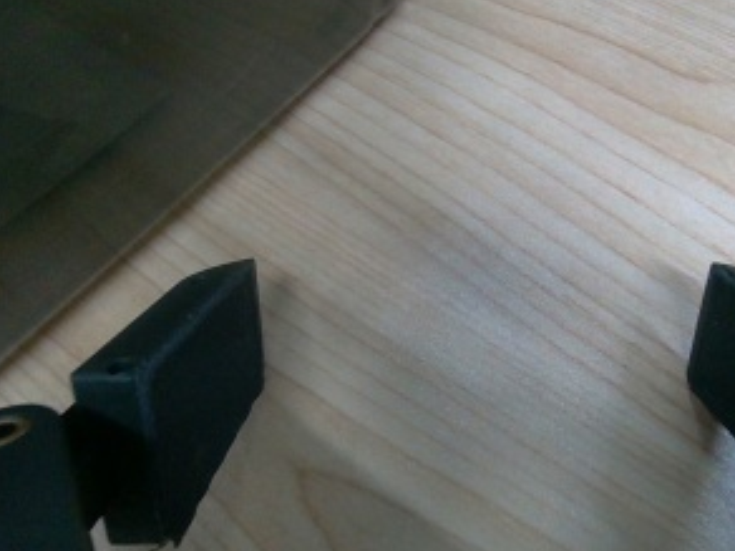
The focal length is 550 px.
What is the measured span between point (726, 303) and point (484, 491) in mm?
49

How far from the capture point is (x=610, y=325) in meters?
0.10

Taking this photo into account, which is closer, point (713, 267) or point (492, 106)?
point (713, 267)

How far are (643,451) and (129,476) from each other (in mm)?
79

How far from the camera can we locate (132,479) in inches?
2.56

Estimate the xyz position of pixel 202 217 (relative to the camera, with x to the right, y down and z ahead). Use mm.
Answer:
(-35, -13, 122)

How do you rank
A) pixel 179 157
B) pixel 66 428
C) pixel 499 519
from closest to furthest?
1. pixel 66 428
2. pixel 499 519
3. pixel 179 157

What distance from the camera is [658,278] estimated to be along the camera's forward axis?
0.10m

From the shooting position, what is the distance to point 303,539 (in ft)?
0.30

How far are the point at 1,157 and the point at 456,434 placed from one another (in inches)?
3.12

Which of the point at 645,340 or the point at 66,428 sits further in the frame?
the point at 645,340

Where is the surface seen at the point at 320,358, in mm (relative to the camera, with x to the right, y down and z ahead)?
(-8, 16, 104)

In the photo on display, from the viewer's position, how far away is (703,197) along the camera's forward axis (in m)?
0.11

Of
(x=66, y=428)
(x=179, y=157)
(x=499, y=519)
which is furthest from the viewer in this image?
(x=179, y=157)

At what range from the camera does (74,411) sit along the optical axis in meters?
0.07

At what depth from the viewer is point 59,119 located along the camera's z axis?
0.08m

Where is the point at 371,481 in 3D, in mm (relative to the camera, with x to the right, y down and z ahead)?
(1, 35, 93)

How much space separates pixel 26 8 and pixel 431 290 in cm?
7.5

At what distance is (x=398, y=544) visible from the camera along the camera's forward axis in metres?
0.09

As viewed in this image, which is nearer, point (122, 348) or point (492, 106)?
point (122, 348)

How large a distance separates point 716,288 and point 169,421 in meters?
0.08

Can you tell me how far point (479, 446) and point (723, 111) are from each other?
0.327 feet

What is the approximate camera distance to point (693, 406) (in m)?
0.09
